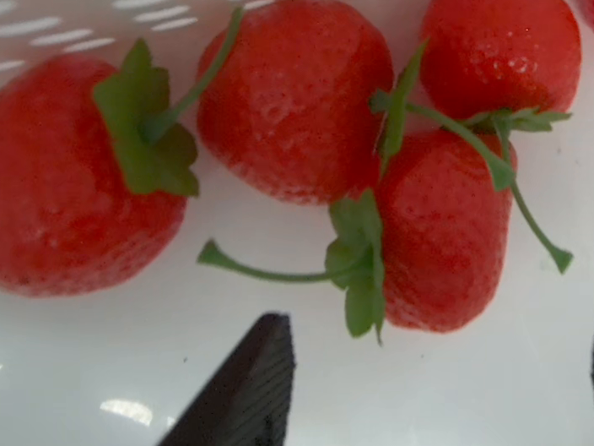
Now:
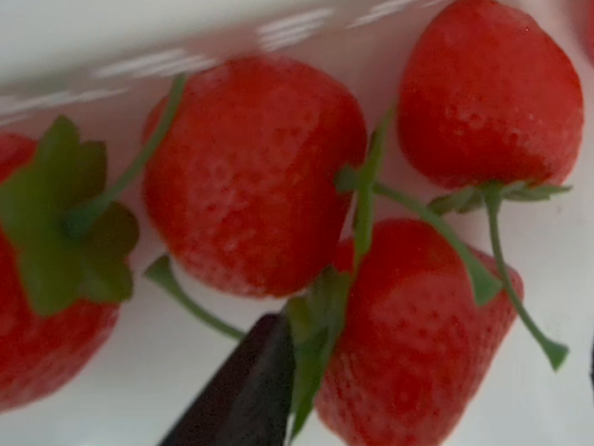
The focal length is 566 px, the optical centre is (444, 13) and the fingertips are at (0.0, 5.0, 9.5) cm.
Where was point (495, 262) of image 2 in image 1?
[509, 174]
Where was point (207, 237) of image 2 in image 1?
[268, 138]
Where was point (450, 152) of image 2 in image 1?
[467, 80]
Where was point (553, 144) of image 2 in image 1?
[556, 74]
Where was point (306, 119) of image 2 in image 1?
[348, 43]
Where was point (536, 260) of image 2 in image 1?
[540, 193]
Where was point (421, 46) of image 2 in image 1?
out of view
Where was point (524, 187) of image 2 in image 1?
[530, 114]
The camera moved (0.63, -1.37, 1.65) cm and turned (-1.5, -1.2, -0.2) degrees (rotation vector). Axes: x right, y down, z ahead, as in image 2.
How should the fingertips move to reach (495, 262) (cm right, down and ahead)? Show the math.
Same point in image 1: (509, 174)
Lens distortion: small
Without the rotation = (509, 174) rotated by (1.5, 1.2, 0.2) degrees = (520, 159)
Disparity in y = 159 - 262 = -103 px
Pixels from centre = 159 - 13 = 146 px
Depth = (focal length · move down - pixels from centre · move ahead) / disparity = (566 · (-1.37) - 146 · 1.65) / (-103) = (-775.42 - 240.9) / (-103) = -1016.32 / (-103) = 9.9 cm
Right of the camera ≈ 0.9 cm
Down from the camera ≈ 4.1 cm
From the fingertips = (right, down, depth) - fingertips = (0.9, 4.1, 9.9) - (0.0, 5.0, 9.5) = (0.9, -0.9, 0.4) cm
Between the fingers? maybe
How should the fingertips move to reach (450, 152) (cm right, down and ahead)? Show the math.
Same point in image 1: (467, 80)
Lens distortion: small
Without the rotation = (467, 80) rotated by (1.5, 1.2, 0.2) degrees = (479, 65)
Disparity in y = 65 - 152 = -87 px
Pixels from centre = 65 - 13 = 52 px
Depth = (focal length · move down - pixels from centre · move ahead) / disparity = (566 · (-1.37) - 52 · 1.65) / (-87) = (-775.42 - 85.8) / (-87) = -861.22 / (-87) = 9.9 cm
Right of the camera = (x - centre x) · depth / focal length = (450 - 444) · 9.9 / 566 = 0.1 cm
Down from the camera = (y - centre y) · depth / focal length = (152 - 13) · 9.9 / 566 = 2.4 cm
From the fingertips = (right, down, depth) - fingertips = (0.1, 2.4, 9.9) - (0.0, 5.0, 9.5) = (0.1, -2.6, 0.4) cm
Between the fingers? no
